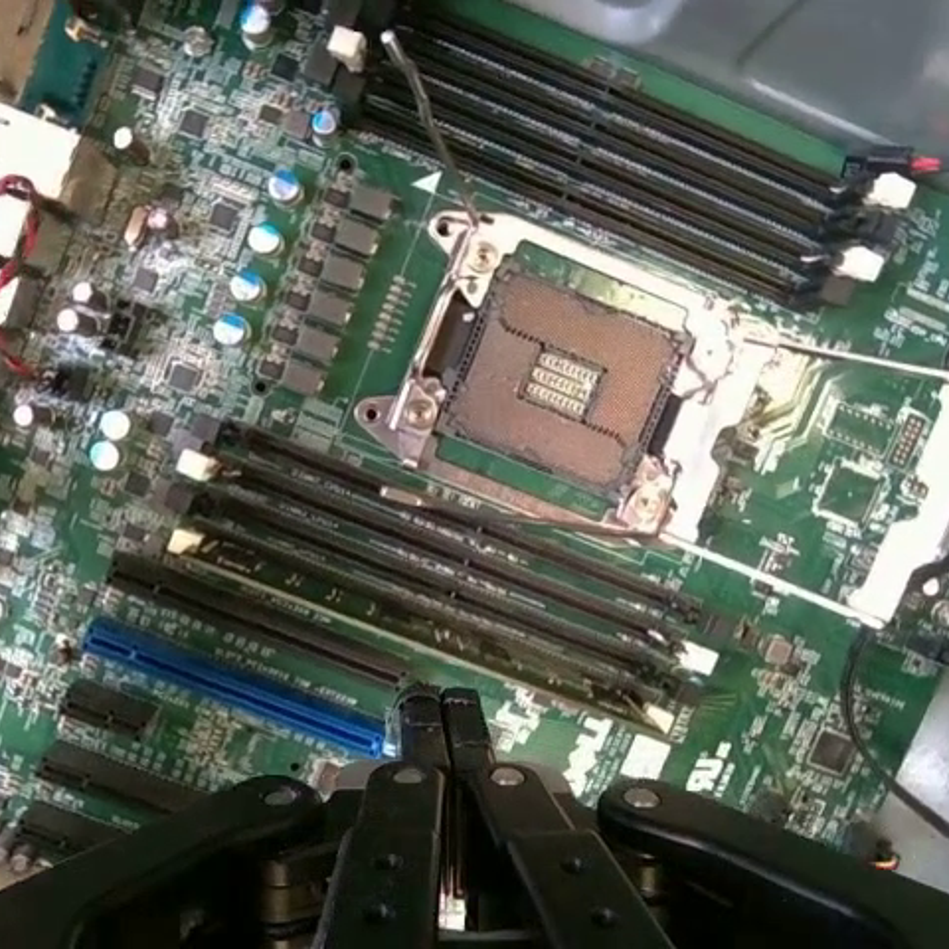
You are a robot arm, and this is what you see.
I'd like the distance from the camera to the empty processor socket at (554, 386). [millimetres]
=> 221 millimetres
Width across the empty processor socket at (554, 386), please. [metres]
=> 0.057 metres
